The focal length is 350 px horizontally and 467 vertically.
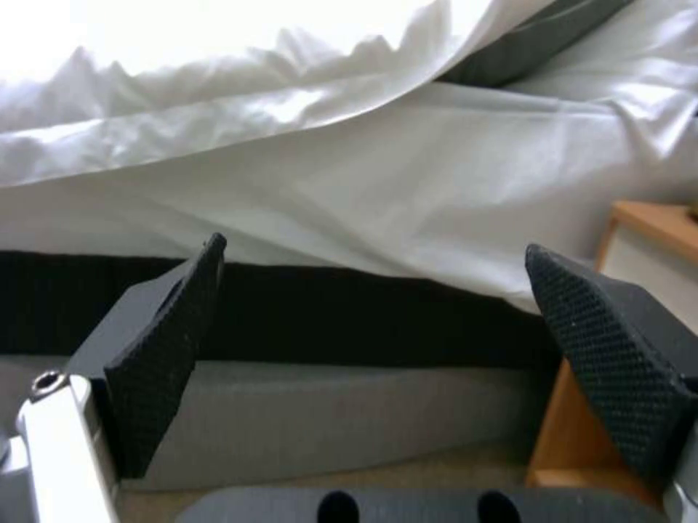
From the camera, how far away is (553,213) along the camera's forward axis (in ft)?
1.59

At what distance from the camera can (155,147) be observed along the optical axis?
0.33 metres

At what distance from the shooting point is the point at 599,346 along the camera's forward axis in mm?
90

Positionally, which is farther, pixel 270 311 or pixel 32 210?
pixel 270 311

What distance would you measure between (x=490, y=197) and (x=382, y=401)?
29.8cm

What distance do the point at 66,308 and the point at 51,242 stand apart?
0.07 metres

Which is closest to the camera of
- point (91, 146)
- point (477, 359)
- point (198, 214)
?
point (91, 146)

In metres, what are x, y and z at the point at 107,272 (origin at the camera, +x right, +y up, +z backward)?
(-0.299, -0.011, -0.430)

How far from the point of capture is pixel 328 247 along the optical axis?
44.1 centimetres

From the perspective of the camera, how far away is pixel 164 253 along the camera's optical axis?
42.2 cm

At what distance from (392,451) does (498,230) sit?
1.154 ft

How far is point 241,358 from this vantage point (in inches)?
19.83

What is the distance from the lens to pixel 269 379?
1.681ft

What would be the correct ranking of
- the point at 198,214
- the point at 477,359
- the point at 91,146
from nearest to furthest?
the point at 91,146 < the point at 198,214 < the point at 477,359

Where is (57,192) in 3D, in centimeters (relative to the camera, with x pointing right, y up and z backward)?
(-30.5, 5.4, -36.1)

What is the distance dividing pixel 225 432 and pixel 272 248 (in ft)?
0.80

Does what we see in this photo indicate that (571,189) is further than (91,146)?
Yes

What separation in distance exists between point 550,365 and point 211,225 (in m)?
0.59

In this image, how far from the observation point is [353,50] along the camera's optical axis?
366 millimetres

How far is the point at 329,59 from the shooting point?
359 millimetres

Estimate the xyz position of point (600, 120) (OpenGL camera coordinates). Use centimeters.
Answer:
(33.5, 14.1, -46.6)

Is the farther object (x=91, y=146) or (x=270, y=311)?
(x=270, y=311)

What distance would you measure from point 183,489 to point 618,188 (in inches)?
28.61
